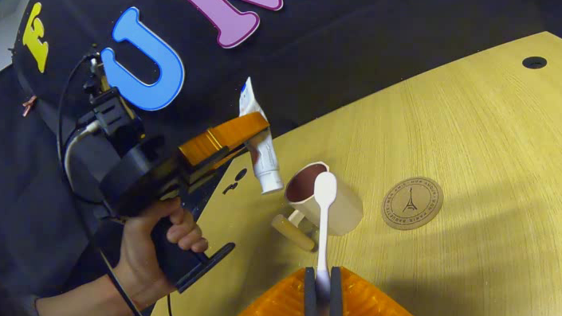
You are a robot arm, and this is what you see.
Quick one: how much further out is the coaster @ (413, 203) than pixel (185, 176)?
50 mm
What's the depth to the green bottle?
no green bottle in this image
